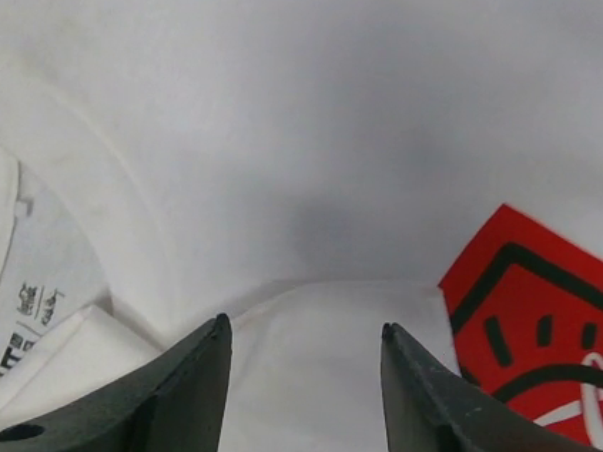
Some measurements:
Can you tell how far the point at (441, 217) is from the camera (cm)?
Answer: Around 19.3 cm.
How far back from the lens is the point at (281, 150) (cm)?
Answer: Around 18.7 cm.
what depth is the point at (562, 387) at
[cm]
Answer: Around 21.5 cm.
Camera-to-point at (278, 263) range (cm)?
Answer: Around 20.0 cm.
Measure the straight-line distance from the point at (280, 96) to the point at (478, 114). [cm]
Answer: Around 6.5 cm.
